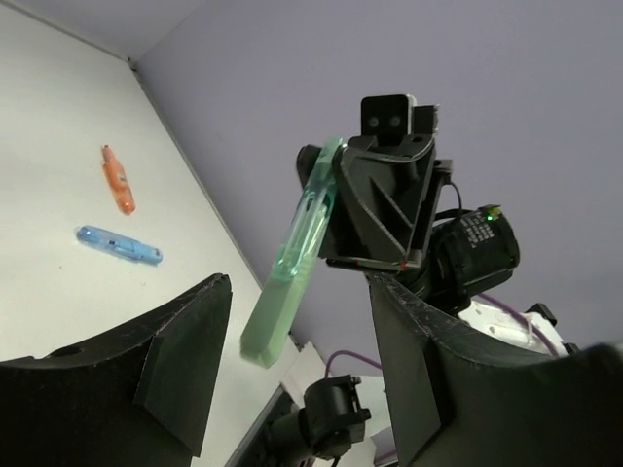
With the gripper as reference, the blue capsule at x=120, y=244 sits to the left.
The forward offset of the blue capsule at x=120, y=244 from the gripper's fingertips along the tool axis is 211 millimetres.
